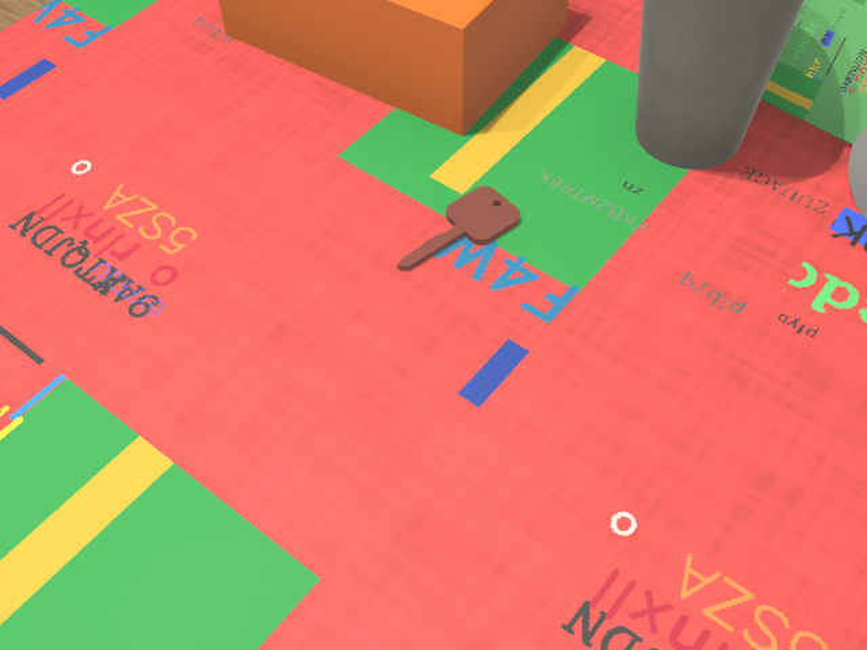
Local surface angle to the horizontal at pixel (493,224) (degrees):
1
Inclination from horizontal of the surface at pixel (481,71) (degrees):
90
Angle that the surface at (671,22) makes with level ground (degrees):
84
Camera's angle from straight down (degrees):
37
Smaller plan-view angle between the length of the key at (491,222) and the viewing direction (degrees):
52
